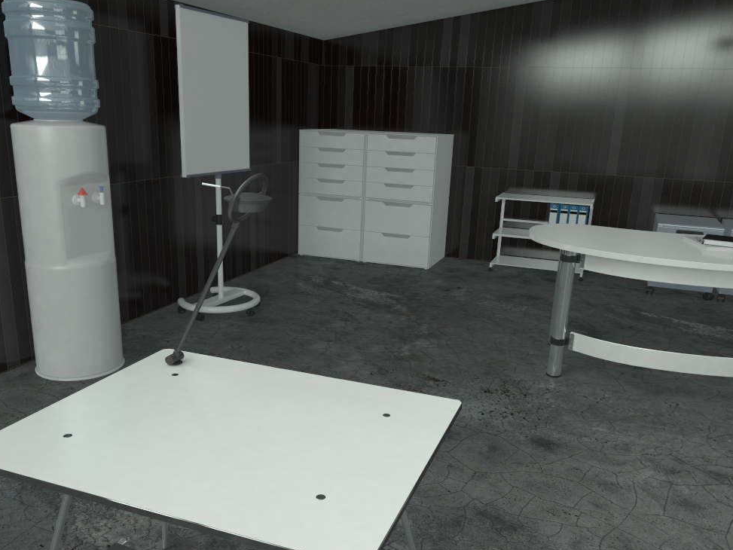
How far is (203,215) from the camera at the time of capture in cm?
488

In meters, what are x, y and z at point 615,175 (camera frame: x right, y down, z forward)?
(2.15, -0.86, 5.78)

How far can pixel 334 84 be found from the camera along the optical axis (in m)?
6.49

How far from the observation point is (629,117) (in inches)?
222

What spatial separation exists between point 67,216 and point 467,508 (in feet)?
7.23

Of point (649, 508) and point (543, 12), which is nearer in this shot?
point (649, 508)

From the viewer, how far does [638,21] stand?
5472 millimetres

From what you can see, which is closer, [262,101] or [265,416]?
[265,416]

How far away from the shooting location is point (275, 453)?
1.40 m

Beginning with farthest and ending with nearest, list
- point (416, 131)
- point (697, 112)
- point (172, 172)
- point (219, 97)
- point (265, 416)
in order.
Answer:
point (416, 131) > point (697, 112) > point (172, 172) > point (219, 97) > point (265, 416)

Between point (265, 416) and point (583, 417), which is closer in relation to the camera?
point (265, 416)

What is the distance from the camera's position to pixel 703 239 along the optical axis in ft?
11.4

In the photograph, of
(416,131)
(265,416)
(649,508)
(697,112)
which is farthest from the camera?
(416,131)

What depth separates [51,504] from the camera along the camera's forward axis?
7.64ft

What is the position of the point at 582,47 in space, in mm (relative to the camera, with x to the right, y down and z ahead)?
(1829, -1922, 5654)

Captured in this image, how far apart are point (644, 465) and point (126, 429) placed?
211 cm

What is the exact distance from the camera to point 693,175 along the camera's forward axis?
5.56 m

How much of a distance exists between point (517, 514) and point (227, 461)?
54.1 inches

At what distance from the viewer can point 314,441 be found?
1.46m

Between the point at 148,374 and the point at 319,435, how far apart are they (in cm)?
57

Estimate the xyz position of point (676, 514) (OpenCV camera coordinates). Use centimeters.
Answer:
(111, 86, 240)

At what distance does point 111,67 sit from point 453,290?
290cm

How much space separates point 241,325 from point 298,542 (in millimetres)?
3202
